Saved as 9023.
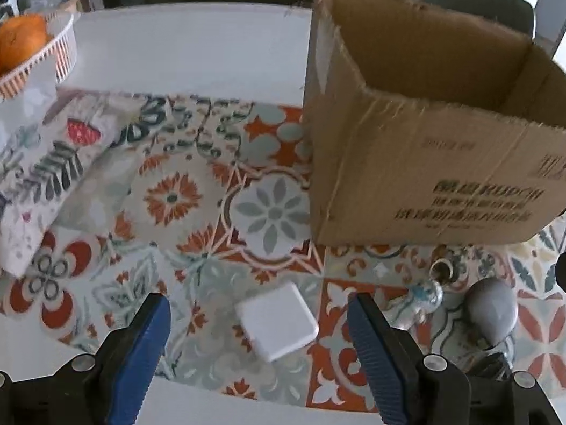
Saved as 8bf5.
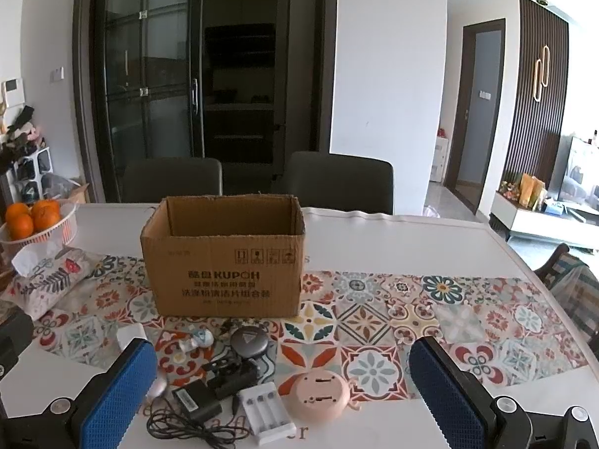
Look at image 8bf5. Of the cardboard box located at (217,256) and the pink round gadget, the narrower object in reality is the pink round gadget.
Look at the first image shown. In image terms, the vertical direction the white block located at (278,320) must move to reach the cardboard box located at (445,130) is up.
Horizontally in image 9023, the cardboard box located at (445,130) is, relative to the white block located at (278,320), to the right.
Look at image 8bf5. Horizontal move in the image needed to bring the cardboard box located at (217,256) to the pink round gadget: right.
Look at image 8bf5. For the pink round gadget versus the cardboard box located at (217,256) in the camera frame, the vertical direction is down.
